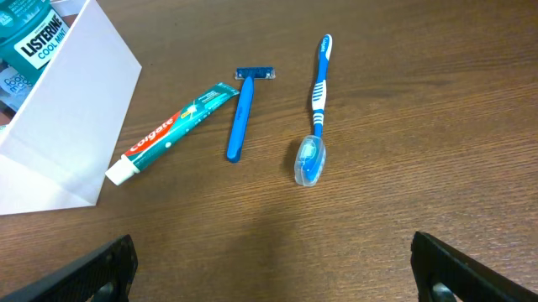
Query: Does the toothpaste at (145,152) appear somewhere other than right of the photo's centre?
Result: Yes.
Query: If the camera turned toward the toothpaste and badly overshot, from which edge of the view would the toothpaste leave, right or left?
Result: Right.
